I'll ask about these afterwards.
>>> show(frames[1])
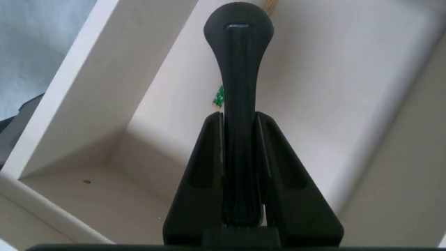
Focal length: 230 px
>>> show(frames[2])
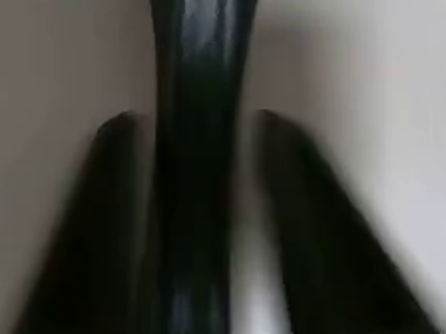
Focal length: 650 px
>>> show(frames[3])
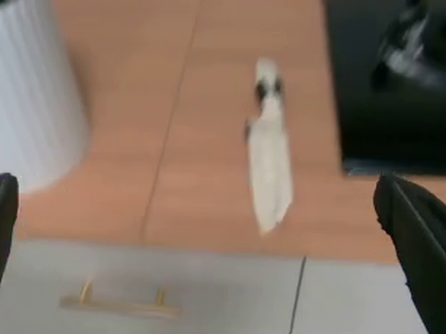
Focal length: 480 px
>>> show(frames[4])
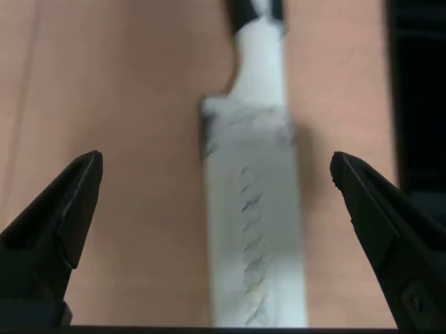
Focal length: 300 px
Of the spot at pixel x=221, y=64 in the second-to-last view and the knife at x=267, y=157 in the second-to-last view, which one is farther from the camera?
spot at pixel x=221, y=64 in the second-to-last view
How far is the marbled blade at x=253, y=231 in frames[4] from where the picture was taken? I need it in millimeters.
153
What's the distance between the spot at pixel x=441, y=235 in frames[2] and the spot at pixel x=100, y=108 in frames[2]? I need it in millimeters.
90
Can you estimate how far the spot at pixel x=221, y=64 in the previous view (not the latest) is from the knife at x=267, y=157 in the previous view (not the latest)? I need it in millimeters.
199
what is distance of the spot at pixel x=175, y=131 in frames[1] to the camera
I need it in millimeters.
342
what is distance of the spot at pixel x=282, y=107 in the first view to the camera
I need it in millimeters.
337
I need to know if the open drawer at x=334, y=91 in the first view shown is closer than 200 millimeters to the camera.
No
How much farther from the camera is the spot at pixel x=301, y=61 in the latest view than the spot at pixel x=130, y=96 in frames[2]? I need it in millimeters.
50
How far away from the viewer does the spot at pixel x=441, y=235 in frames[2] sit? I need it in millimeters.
169
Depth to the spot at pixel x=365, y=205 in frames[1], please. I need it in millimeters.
283
